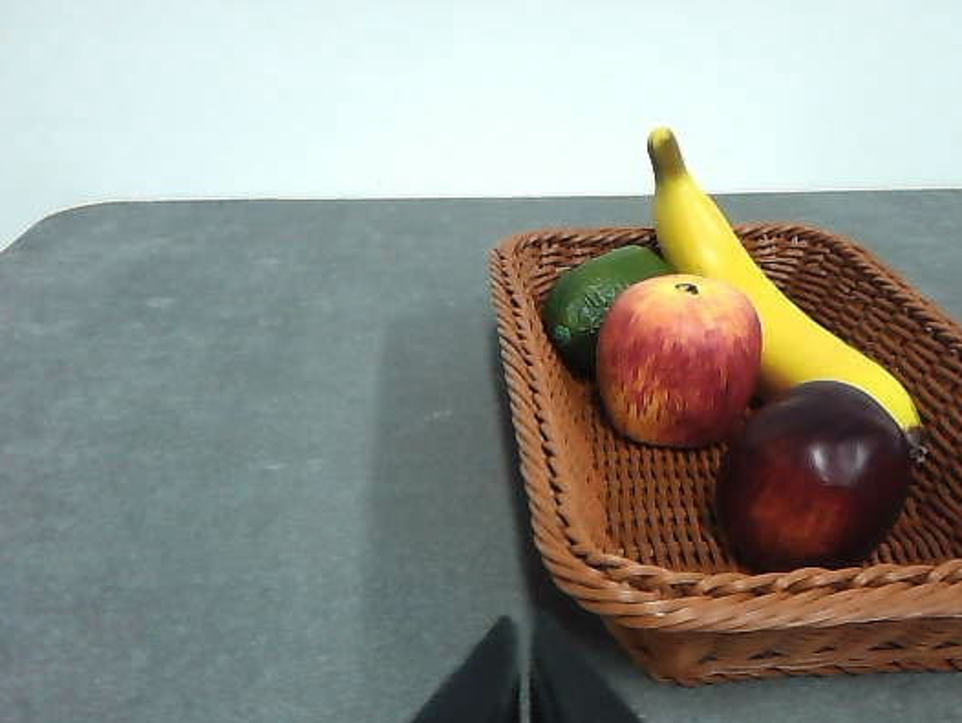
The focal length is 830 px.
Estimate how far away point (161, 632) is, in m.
0.284
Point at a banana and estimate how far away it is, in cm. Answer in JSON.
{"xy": [801, 352], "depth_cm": 36.1}
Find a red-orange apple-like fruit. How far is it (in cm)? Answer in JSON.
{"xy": [681, 337], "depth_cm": 32.8}
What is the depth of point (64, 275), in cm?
54.7
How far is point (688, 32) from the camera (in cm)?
66.2
